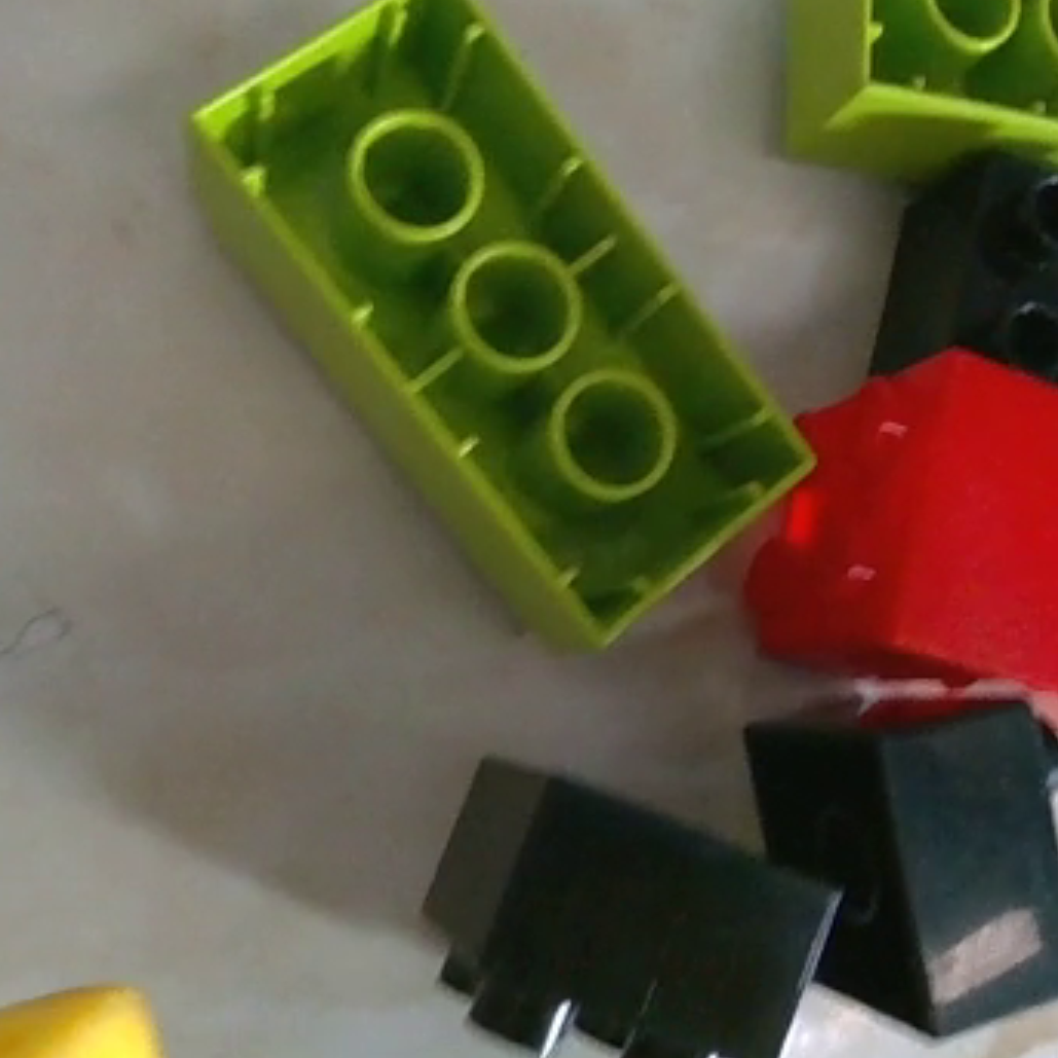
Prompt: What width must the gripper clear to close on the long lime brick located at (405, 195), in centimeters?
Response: 3.4 centimeters

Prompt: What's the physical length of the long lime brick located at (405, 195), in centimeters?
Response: 6.3 centimeters

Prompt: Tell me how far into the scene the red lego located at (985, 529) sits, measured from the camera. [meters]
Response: 0.124 meters

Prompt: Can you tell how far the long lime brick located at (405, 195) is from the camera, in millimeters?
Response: 126 millimeters

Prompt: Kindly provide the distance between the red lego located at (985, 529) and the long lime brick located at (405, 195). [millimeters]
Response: 69 millimeters

